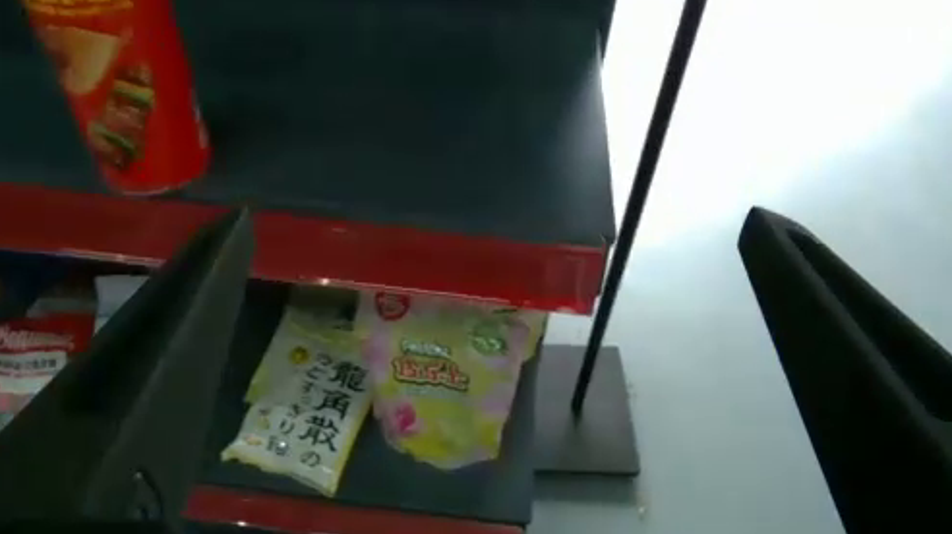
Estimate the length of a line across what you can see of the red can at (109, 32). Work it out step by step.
Physical size ≈ 6.1 cm
Opposite edges: (53, 57), (172, 6)
Size in pixels = √((172 - 53)² + (57 - 6)²) = 129 px
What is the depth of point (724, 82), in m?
2.119
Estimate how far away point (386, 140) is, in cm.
40.4
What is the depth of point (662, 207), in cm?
173.1
